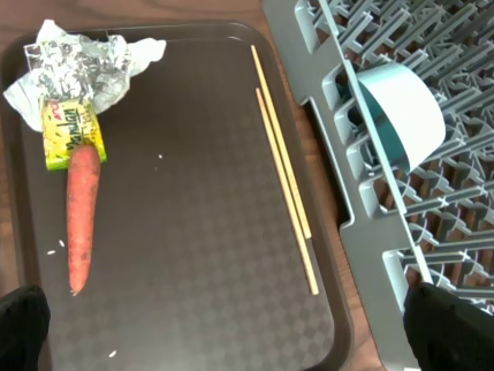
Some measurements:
Question: If someone slid the yellow packet at <69, 115> farther out on the gripper's same side, would it move right or left as seen by the camera?
Answer: left

Question: If the carrot were shoved to the right across the picture, would it head toward the edge or the middle?
Answer: the middle

Question: Between the yellow packet at <69, 115> and the image centre, which has the larger pixel x-coordinate, the centre or the object?
Answer: the centre

